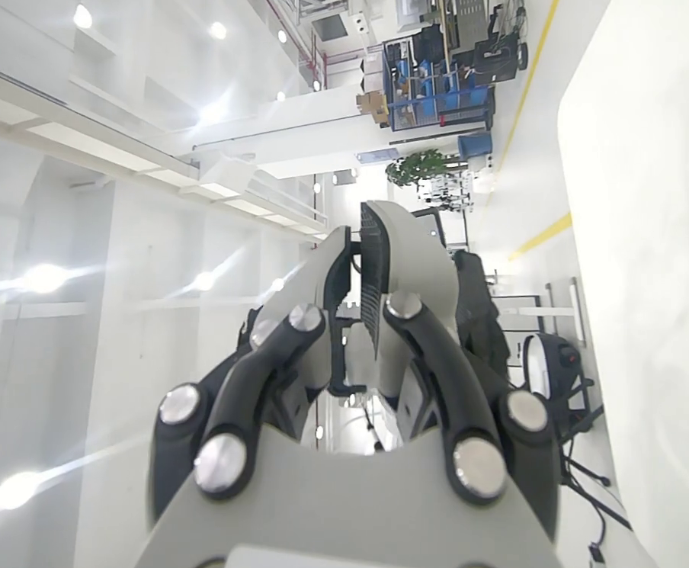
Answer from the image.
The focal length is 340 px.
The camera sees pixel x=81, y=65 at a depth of 399 centimetres.
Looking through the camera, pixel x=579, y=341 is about 249 centimetres away.
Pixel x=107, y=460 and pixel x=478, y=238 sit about 671 centimetres from each other.
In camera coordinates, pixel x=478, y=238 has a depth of 677 centimetres.
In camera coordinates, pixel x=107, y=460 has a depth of 467 centimetres.
